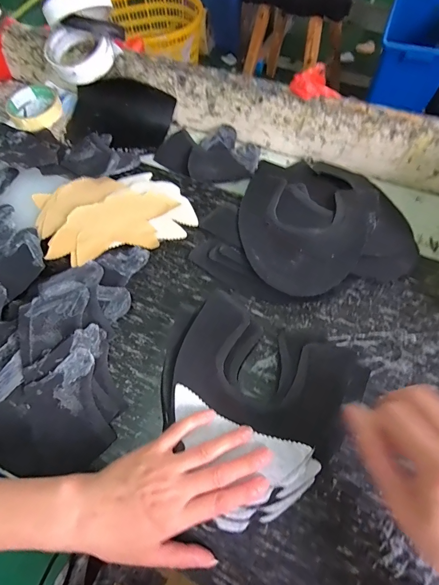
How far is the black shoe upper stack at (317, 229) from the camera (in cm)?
41.4
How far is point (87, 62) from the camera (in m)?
0.460
